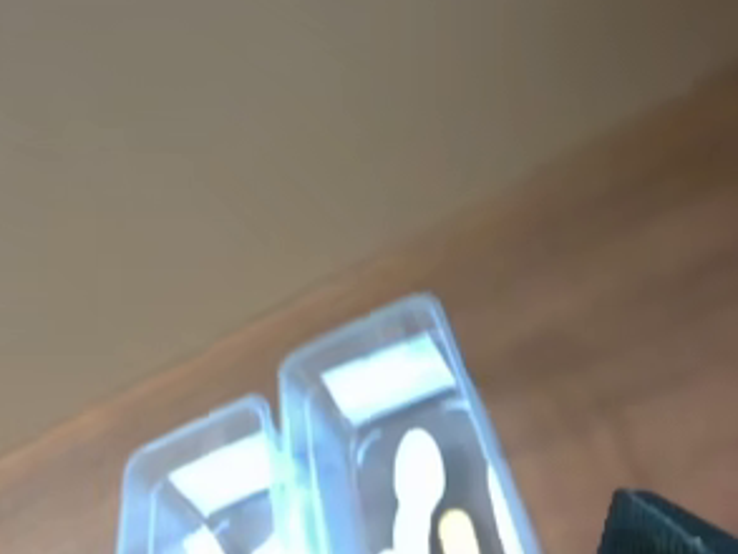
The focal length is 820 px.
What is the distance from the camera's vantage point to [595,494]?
573 millimetres

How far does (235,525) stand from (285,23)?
0.413m

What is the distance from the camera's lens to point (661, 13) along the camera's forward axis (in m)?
0.741

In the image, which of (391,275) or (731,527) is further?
(391,275)

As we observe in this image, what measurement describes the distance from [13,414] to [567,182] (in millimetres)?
622

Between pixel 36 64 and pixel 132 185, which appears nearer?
pixel 36 64

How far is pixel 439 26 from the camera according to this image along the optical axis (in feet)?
2.282

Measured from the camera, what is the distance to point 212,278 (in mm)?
805

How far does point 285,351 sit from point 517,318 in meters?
0.226

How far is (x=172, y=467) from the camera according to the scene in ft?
2.119

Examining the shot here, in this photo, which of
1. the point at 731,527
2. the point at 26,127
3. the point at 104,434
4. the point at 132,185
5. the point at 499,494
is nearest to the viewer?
the point at 731,527

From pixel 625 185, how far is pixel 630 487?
0.972 feet

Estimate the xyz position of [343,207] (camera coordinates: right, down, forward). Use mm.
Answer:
(-27, -66, 788)

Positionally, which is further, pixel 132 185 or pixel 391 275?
pixel 391 275

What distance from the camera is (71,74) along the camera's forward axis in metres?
0.638

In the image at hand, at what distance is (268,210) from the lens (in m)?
0.769

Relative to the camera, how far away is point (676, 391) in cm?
60.2

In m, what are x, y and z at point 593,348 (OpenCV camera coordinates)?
(0.160, 0.052, 0.655)

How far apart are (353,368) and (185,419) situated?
239mm

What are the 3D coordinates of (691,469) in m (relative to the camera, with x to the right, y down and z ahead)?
(0.193, 0.117, 0.560)

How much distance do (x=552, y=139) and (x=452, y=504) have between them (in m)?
0.361

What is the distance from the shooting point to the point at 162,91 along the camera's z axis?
2.192 feet

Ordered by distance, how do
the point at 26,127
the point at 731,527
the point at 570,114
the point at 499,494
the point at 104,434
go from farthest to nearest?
1. the point at 104,434
2. the point at 570,114
3. the point at 26,127
4. the point at 499,494
5. the point at 731,527
